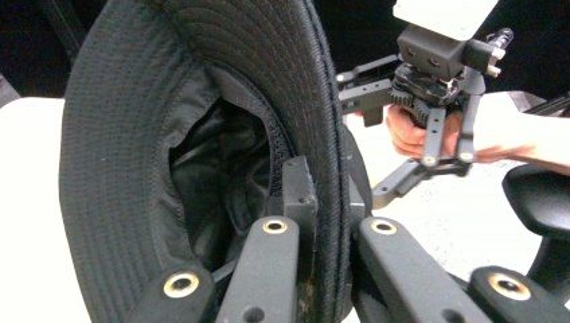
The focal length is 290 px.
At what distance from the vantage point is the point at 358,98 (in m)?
0.24

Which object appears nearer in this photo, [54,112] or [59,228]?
[59,228]

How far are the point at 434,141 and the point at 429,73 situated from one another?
0.187 feet

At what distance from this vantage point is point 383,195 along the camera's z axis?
194 mm

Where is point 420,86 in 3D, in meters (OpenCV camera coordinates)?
(0.102, -0.057, 0.219)

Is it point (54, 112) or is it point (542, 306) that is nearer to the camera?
point (542, 306)

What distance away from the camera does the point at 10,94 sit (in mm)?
1146

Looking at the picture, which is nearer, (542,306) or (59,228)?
(542,306)

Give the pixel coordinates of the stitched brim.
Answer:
(135, 167)

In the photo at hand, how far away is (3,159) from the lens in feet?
1.20

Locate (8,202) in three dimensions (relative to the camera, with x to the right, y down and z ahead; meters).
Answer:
(-0.303, 0.045, 0.318)

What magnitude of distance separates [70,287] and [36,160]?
199 mm

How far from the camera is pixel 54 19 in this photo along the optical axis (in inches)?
38.92

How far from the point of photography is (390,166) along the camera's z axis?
350 mm

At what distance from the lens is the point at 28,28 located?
102.8 cm

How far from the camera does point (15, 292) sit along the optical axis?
0.25m

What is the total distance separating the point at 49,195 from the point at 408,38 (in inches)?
15.51

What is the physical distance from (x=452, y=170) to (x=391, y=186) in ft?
0.15
